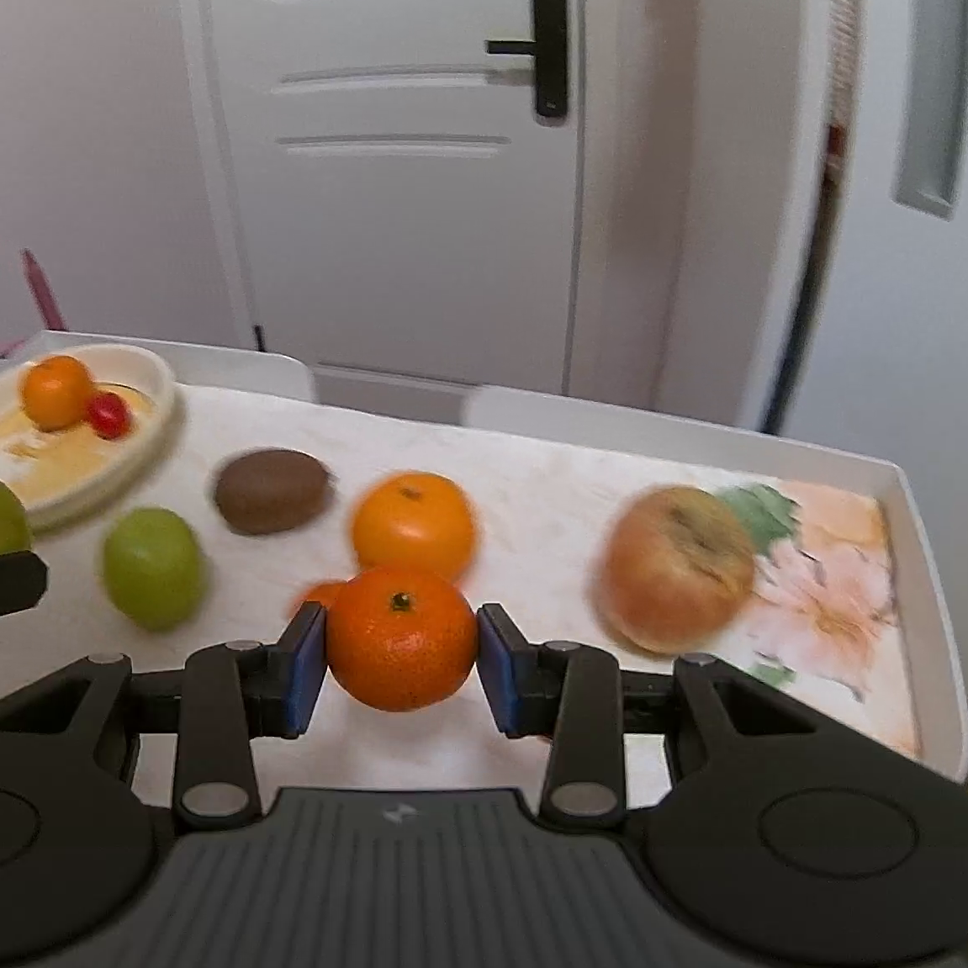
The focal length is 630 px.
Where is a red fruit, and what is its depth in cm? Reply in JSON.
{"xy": [110, 416], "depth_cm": 39.5}
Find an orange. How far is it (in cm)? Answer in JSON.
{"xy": [399, 629], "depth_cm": 12.6}
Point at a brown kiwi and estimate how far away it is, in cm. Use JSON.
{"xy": [264, 489], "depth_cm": 32.0}
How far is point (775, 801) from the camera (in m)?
0.05
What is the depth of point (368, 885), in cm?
4.6
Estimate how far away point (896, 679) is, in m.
0.22
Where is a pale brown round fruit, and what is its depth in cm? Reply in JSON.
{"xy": [675, 564], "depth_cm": 22.5}
